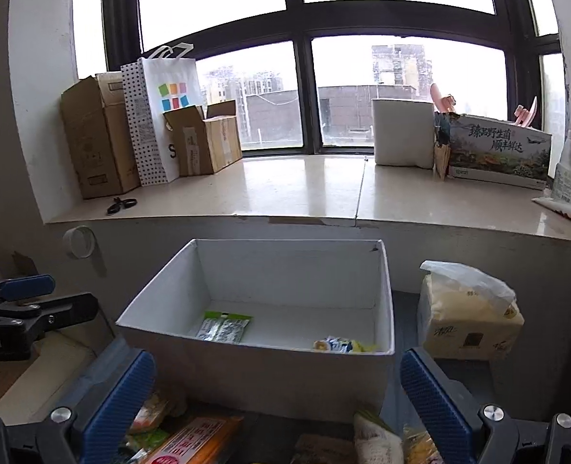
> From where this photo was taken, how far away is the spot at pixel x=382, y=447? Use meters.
Close to 0.191 m.
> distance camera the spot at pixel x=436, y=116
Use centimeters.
Approximately 65.5 cm.
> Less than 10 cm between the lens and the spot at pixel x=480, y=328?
Nope.
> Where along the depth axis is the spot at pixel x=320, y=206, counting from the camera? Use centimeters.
The depth is 51.2 cm.
